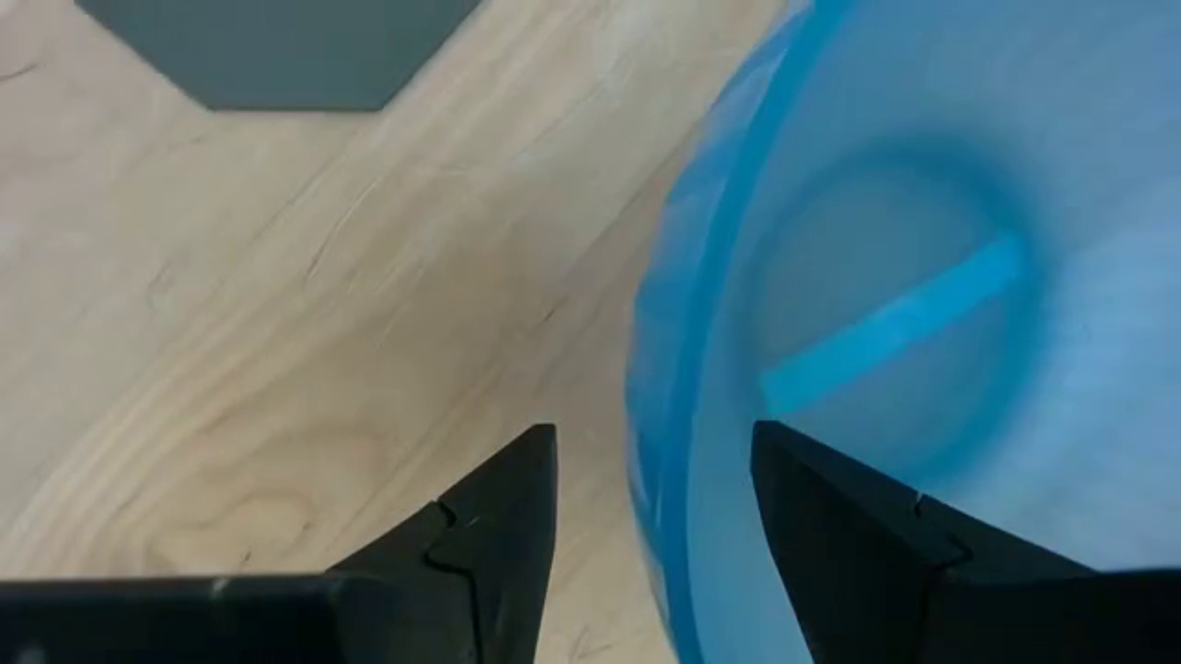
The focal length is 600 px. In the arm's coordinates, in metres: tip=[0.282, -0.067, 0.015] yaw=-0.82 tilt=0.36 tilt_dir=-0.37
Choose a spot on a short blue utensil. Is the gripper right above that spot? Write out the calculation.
Short blue utensil: at (895, 321)
Where the gripper would land: (603, 401)
Offset right in the image ≈ 0.074 m
Offset up in the image ≈ 0.015 m
Image right, in the arm's axes = (cos(yaw), sin(yaw)) = (cos(-0.82), sin(-0.82)) = (0.682, -0.731)
Image up, in the arm's axes = (-sin(yaw), cos(yaw)) = (0.731, 0.682)
Move = offset right * image right + offset up * image up = 0.074 * (0.682, -0.731) + 0.015 * (0.731, 0.682) = (0.061, -0.044) m
Target = tip + move = (0.282, -0.067) + (0.061, -0.044) = (0.343, -0.111) m
Length of the move = sqrt(0.061^2 + (-0.044)^2) = 0.075 m
Lined up (within 0.02 m)? 0.075 >= 0.02, so no
